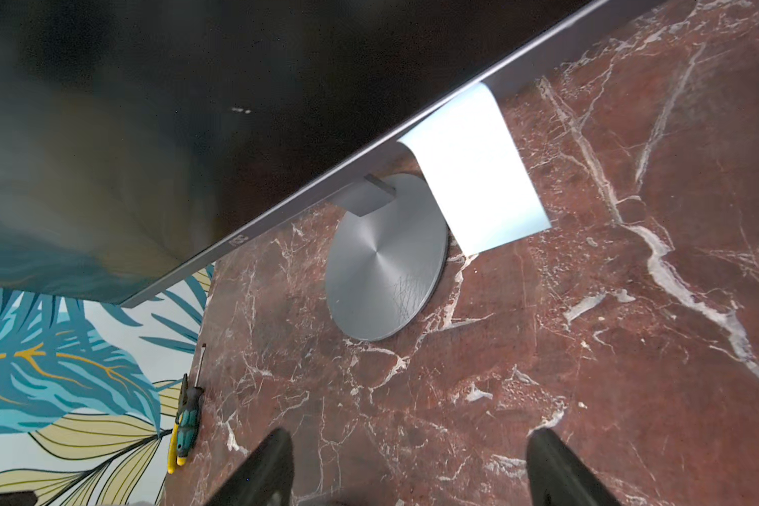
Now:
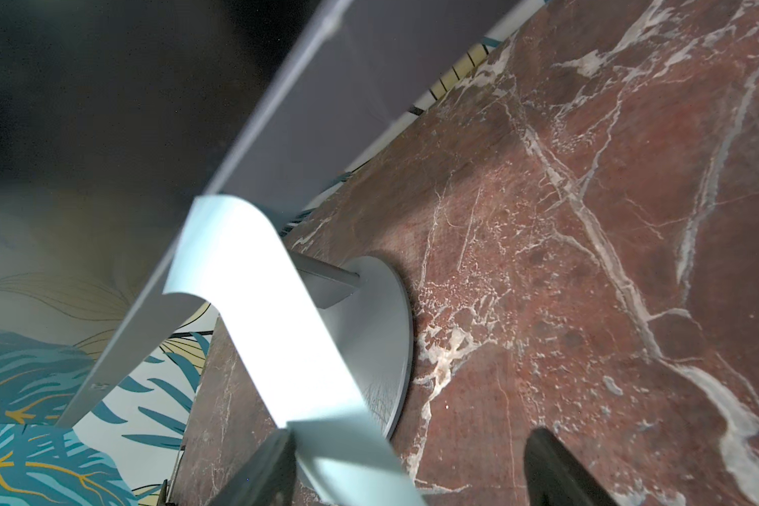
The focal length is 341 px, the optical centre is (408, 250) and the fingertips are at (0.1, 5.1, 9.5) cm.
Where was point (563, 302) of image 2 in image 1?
[563, 197]
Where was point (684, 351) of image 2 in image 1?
[635, 218]
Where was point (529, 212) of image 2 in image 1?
[542, 140]
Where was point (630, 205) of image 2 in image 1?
[612, 135]
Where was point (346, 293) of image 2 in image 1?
[385, 202]
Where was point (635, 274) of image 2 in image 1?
[611, 178]
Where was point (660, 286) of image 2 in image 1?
[625, 184]
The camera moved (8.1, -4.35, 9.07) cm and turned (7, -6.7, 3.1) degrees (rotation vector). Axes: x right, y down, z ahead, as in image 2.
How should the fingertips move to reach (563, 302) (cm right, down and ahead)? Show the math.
In image 1: (563, 197)
Lens distortion: small, but non-square pixels can throw off triangulation
Estimated depth ≈ 19.6 cm
Right of the camera ≈ 9.0 cm
Down from the camera ≈ 2.8 cm
Offset = (right, down, depth) - fingertips = (9.0, 2.8, 19.6) - (0.1, 5.1, 9.5) = (8.9, -2.3, 10.1) cm
Is that point where the fingertips would close? no
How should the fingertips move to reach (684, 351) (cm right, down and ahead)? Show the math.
In image 1: (635, 218)
Lens distortion: small, but non-square pixels can throw off triangulation
Estimated depth ≈ 14.9 cm
Right of the camera ≈ 12.2 cm
Down from the camera ≈ 4.1 cm
Offset = (right, down, depth) - fingertips = (12.2, 4.1, 14.9) - (0.1, 5.1, 9.5) = (12.1, -1.0, 5.4) cm
Is that point where the fingertips would close? no
